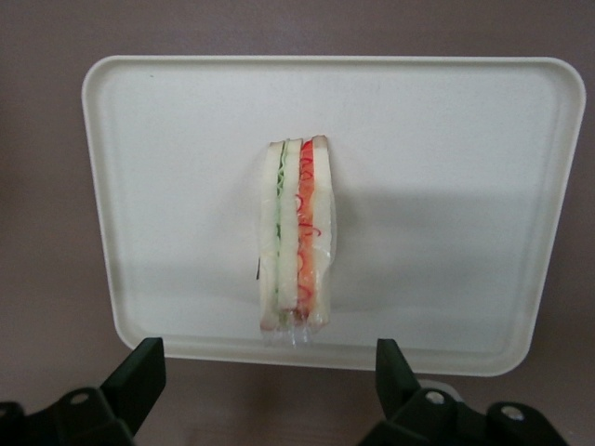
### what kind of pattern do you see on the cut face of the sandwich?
white, green and red stripes

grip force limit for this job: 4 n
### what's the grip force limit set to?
the grip force limit is 4 n.

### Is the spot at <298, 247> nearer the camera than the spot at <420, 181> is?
yes

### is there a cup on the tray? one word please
no

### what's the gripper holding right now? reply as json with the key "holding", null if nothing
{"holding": null}

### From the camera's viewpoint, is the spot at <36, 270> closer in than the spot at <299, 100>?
no

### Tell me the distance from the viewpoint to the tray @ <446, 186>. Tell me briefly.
The tray @ <446, 186> lies at roughly 29.1 centimeters from the camera.

